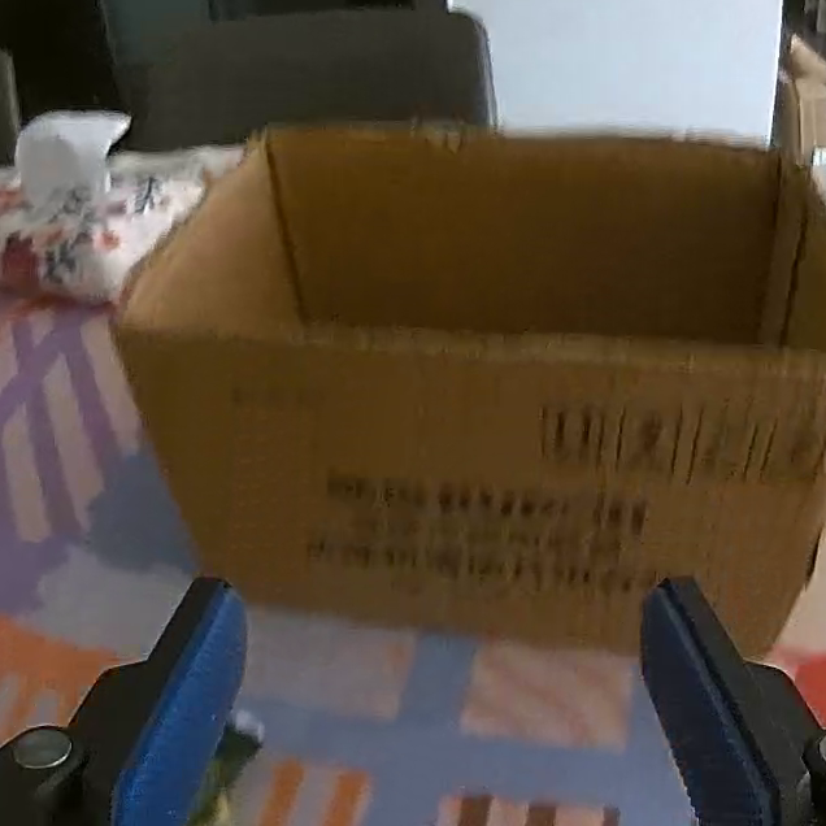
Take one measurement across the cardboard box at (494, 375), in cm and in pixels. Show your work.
True size ≈ 20.1 cm
Opposite edges: (485, 633), (503, 136)
Apparent size = √((503 − 485)² + (633 − 136)²) = 497 px
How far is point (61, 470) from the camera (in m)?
0.40
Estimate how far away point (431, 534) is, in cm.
26.5
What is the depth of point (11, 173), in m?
0.77
